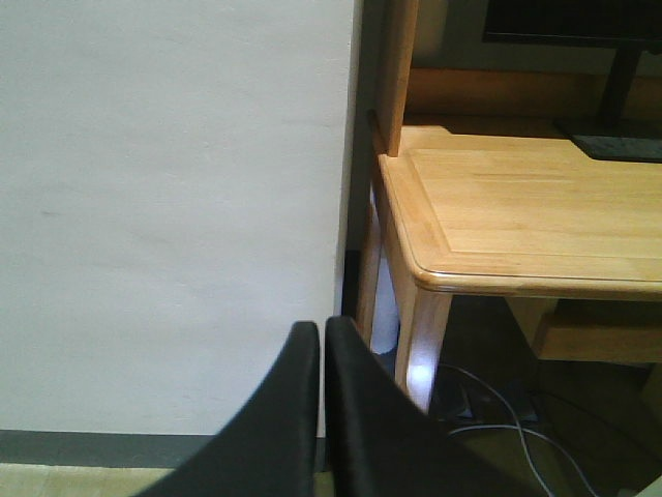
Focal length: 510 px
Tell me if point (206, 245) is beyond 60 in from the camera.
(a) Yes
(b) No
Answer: (b)
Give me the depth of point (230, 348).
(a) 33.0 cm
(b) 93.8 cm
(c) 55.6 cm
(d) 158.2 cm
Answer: (b)
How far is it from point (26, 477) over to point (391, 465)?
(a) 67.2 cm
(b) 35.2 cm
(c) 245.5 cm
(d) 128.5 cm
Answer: (d)
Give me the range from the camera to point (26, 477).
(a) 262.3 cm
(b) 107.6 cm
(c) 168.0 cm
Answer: (b)
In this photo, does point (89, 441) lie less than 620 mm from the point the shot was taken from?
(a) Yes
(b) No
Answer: (b)
